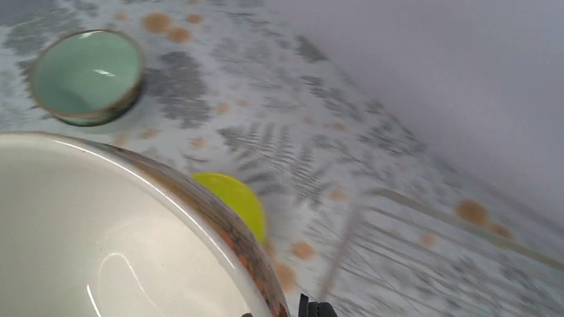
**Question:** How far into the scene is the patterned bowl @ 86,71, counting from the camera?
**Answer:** About 16.5in.

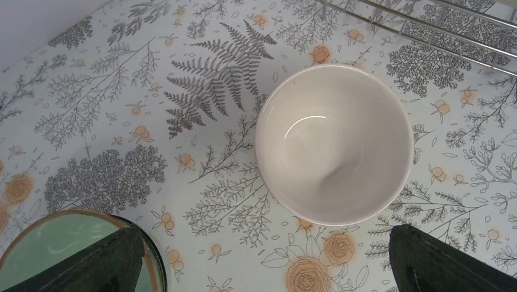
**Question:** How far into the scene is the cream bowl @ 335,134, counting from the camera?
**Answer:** About 9.4in.

